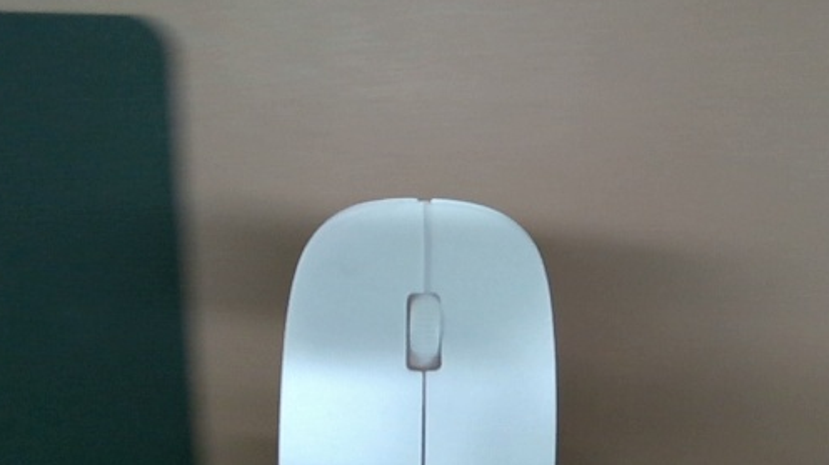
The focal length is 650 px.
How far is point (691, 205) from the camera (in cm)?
20.6
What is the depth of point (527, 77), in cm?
19.6
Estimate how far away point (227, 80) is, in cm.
19.1
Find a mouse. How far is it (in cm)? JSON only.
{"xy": [417, 379], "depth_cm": 13.0}
